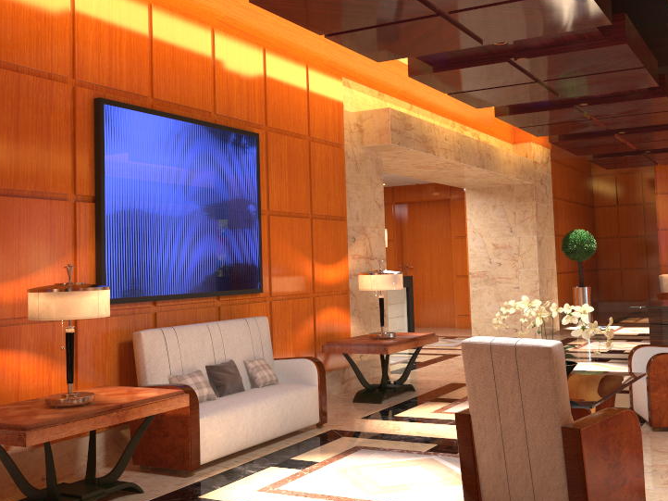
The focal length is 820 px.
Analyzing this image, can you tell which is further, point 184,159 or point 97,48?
point 184,159

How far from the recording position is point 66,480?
18.0 feet

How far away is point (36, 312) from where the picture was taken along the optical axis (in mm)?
4555

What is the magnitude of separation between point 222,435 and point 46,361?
1277 mm

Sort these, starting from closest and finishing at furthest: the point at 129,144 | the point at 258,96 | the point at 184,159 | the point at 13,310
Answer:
1. the point at 13,310
2. the point at 129,144
3. the point at 184,159
4. the point at 258,96

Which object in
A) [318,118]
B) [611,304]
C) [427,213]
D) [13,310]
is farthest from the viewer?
[611,304]

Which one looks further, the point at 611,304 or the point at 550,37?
the point at 611,304

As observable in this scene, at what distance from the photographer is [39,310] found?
454 cm

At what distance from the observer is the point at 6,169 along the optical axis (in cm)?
508

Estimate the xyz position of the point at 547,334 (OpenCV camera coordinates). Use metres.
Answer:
(3.87, 1.52, 14.98)

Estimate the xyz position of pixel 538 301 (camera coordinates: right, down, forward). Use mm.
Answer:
(1374, 341, 5552)

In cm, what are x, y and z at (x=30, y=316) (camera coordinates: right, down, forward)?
(-169, 36, 459)

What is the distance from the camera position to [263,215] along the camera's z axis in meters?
7.58

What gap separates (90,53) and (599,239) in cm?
1744

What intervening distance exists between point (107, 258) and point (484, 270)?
411 inches

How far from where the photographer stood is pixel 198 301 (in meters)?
6.71

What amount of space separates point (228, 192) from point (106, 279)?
161cm

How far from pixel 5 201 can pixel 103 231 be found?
31.3 inches

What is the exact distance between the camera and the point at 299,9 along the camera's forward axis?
20.0 feet

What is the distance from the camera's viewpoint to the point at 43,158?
17.5ft

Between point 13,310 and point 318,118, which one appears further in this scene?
point 318,118

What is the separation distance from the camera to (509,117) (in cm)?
1097

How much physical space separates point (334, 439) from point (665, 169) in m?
14.1
